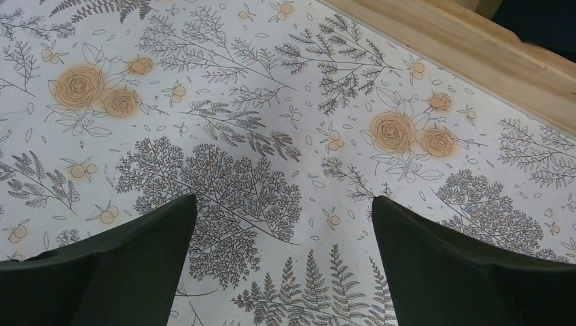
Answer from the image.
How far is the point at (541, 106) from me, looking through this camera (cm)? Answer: Roughly 24.7 centimetres from the viewpoint.
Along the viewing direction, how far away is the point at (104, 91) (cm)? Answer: Looks like 25.6 centimetres.
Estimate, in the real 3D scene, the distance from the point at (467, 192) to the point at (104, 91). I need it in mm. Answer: They're about 325 millimetres apart.
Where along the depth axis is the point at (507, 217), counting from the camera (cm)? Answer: Roughly 23.9 centimetres from the viewpoint.
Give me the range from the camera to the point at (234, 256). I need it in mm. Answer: It's roughly 226 millimetres from the lens.
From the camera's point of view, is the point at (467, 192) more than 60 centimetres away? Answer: No
